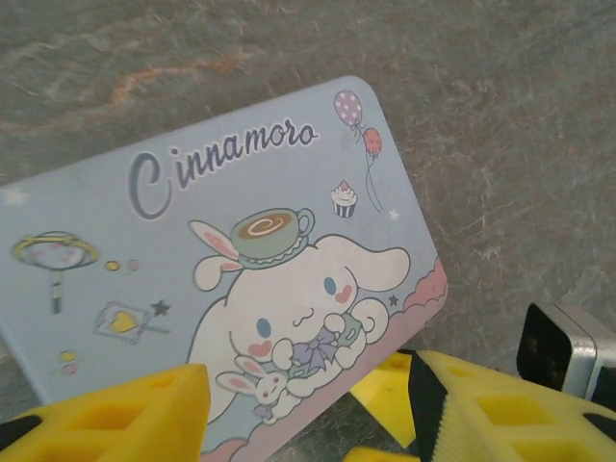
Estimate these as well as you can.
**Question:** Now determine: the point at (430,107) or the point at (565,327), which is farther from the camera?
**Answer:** It's the point at (430,107).

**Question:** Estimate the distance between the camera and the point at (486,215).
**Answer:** 337 mm from the camera.

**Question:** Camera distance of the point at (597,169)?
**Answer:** 439 mm or so.

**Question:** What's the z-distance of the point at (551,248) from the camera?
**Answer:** It's roughly 381 mm from the lens.

